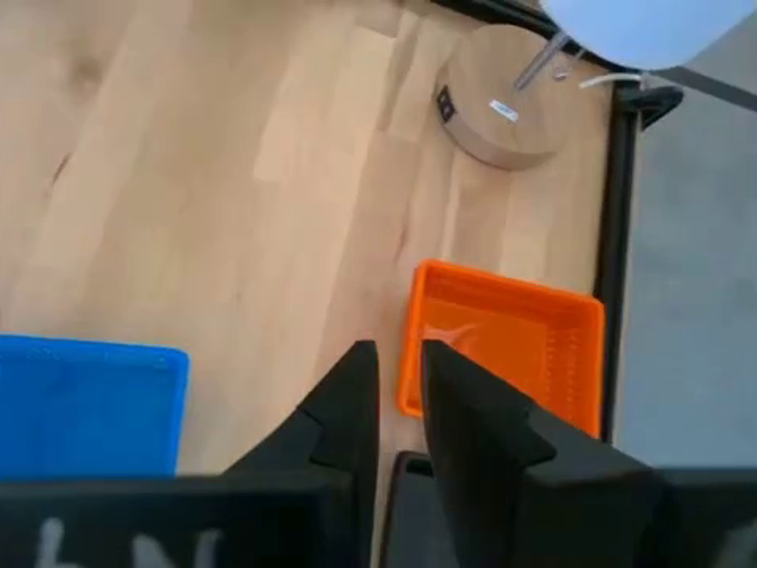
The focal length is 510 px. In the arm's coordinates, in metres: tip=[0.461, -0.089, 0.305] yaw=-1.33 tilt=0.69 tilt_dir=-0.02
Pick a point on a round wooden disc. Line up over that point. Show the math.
Round wooden disc: pixel (507, 123)
Spot straight below the gripper: (287, 421)
Offset right in the image ≈ 0.191 m
Offset up in the image ≈ 0.270 m
Image right, in the arm's axes = (cos(yaw), sin(yaw)) = (cos(-1.33), sin(-1.33)) = (0.238, -0.971)
Image up, in the arm's axes = (-sin(yaw), cos(yaw)) = (0.971, 0.238)
Move = offset right × image right + offset up × image up = 0.191 × (0.238, -0.971) + 0.270 × (0.971, 0.238) = (0.308, -0.121) m
Goal = tip + move = (0.461, -0.089) + (0.308, -0.121) = (0.769, -0.210) m
Length of the move = √(0.308² + (-0.121)²) = 0.331 m
Already lined up (within 0.02 m)? 0.331 ≥ 0.02, so no
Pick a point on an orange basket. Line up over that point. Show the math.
Orange basket: pixel (521, 325)
Spot straight below the gripper: (287, 421)
Offset right in the image ≈ 0.202 m
Offset up in the image ≈ 0.083 m
Image right, in the arm's axes = (cos(yaw), sin(yaw)) = (cos(-1.33), sin(-1.33)) = (0.238, -0.971)
Image up, in the arm's axes = (-sin(yaw), cos(yaw)) = (0.971, 0.238)
Move = offset right × image right + offset up × image up = 0.202 × (0.238, -0.971) + 0.083 × (0.971, 0.238) = (0.129, -0.176) m
Goal = tip + move = (0.461, -0.089) + (0.129, -0.176) = (0.590, -0.265) m
Length of the move = √(0.129² + (-0.176)²) = 0.218 m
Already lined up (within 0.02 m)? 0.218 ≥ 0.02, so no
